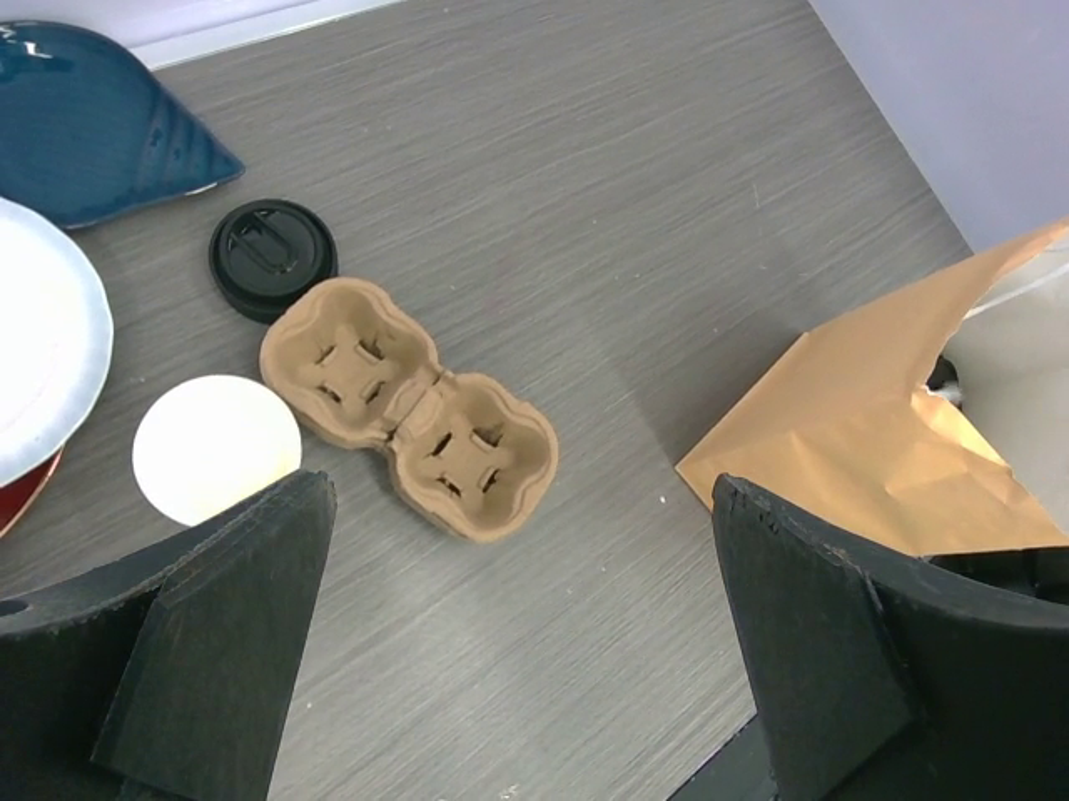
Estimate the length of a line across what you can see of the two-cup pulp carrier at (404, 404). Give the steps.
Real span ≈ 21.5 cm
Opposite edges: (284, 312), (537, 506)
Apparent span = sqrt((537 - 284)^2 + (506 - 312)^2) = 319 px
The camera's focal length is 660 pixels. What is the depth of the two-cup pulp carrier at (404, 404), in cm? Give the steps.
Distance = focal length * real span / apparent span = 660 * 21.5 / 319 = 44.5 cm
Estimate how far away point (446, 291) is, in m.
0.55
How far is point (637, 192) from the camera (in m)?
0.63
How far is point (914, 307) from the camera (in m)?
0.45
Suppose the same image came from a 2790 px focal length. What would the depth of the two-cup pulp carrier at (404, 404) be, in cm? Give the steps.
Distance = focal length * real span / apparent span = 2790 * 21.5 / 319 = 188.0 cm
